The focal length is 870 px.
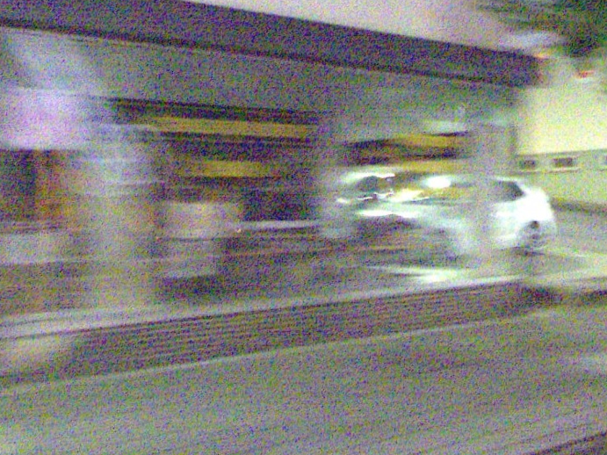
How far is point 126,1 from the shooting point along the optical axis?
23.3ft

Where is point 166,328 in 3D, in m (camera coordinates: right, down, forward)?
(-1.17, 0.83, 7.60)

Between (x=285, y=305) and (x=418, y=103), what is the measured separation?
2739 millimetres

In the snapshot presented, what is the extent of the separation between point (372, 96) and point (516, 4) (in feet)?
5.62

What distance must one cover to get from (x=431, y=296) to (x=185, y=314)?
3063 mm

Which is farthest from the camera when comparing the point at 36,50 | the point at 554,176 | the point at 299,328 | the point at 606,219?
the point at 554,176

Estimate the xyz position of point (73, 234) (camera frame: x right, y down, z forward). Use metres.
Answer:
(-4.19, 0.12, 16.22)

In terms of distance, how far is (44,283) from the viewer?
7070mm

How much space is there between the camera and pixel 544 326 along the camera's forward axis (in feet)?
30.7

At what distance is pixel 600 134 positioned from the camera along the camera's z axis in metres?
28.5

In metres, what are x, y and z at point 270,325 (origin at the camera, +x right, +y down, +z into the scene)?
(-0.29, 0.88, 8.24)

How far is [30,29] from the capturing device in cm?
687

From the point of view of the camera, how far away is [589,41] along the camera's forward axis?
10.5m

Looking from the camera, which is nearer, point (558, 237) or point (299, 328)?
point (299, 328)

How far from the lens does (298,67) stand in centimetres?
859

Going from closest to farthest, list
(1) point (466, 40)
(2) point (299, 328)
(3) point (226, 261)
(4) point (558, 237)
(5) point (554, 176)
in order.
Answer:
1. (2) point (299, 328)
2. (3) point (226, 261)
3. (1) point (466, 40)
4. (4) point (558, 237)
5. (5) point (554, 176)

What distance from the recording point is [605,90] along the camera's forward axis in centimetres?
1040

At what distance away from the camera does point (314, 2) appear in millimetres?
8592

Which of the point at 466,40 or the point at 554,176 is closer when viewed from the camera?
the point at 466,40

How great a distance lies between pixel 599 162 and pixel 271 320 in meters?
22.8

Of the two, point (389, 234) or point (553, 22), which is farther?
point (389, 234)

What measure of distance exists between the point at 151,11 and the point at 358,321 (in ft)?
11.9

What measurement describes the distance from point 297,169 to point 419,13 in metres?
4.63
